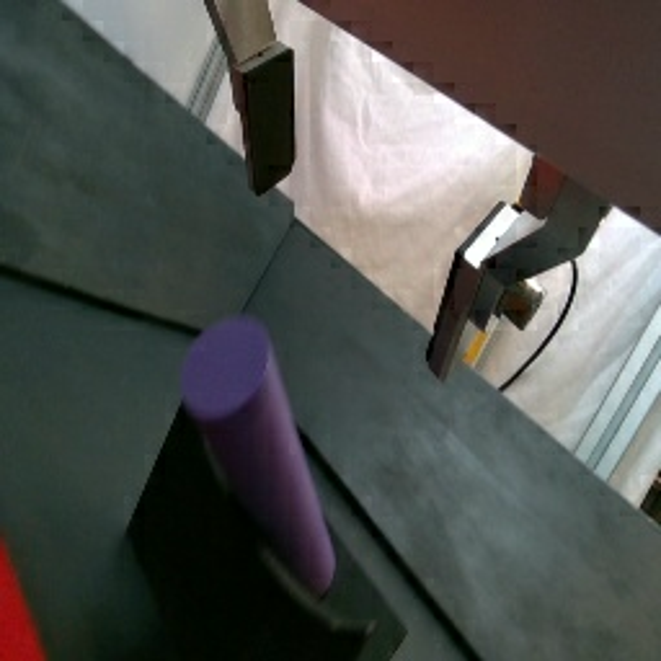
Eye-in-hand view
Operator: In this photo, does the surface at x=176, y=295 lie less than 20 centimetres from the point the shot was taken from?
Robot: no
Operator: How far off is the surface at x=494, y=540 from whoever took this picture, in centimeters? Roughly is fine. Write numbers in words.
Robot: thirty-seven centimetres
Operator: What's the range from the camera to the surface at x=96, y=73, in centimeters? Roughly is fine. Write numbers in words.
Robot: thirty-nine centimetres
